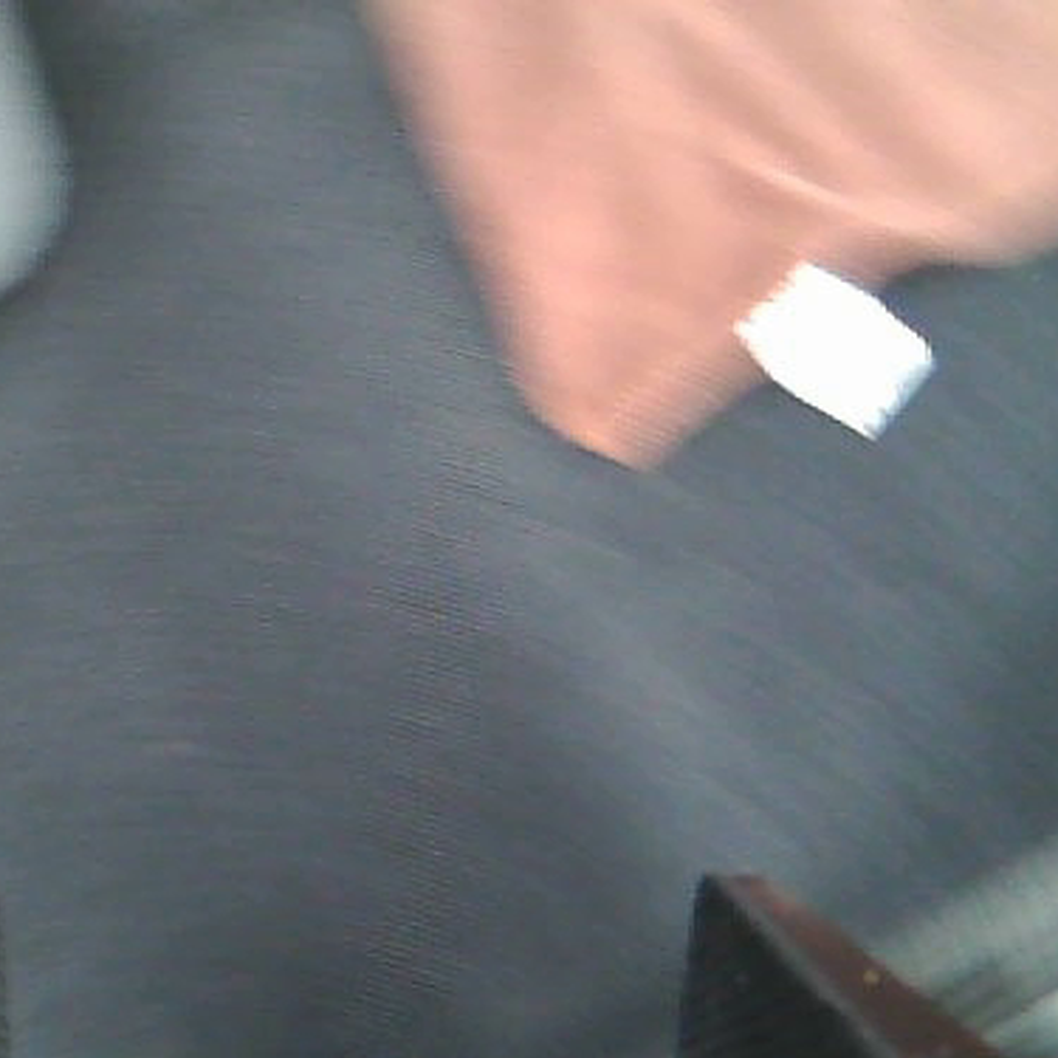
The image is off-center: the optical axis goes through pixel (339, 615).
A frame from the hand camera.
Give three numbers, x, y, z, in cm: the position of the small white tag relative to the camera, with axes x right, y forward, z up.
(11.9, 34.4, 6.8)
